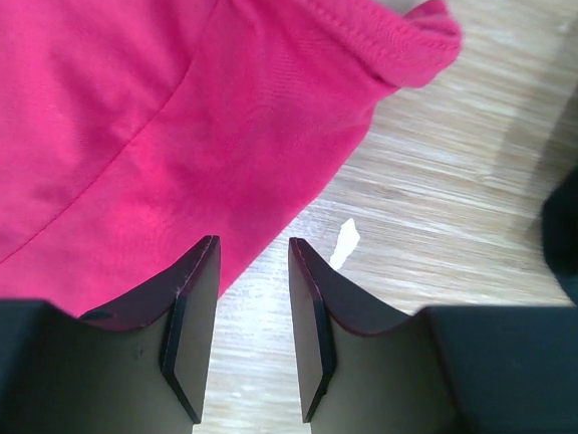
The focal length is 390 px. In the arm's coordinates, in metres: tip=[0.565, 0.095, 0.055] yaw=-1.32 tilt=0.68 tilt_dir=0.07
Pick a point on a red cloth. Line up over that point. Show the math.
Red cloth: pixel (137, 105)
Going straight down, the gripper lands at: (244, 227)
Offset right in the image ≈ -0.043 m
Offset up in the image ≈ 0.051 m
Image right, in the arm's axes = (cos(yaw), sin(yaw)) = (cos(-1.32), sin(-1.32)) = (0.248, -0.969)
Image up, in the arm's axes = (-sin(yaw), cos(yaw)) = (0.969, 0.248)
Move = offset right × image right + offset up × image up = -0.043 × (0.248, -0.969) + 0.051 × (0.969, 0.248) = (0.039, 0.054) m
New position = tip + move = (0.565, 0.095) + (0.039, 0.054) = (0.604, 0.149) m
Distance to move = √(0.039² + 0.054²) = 0.067 m
Lined up before the move (within 0.02 m)? 0.067 ≥ 0.02, so no
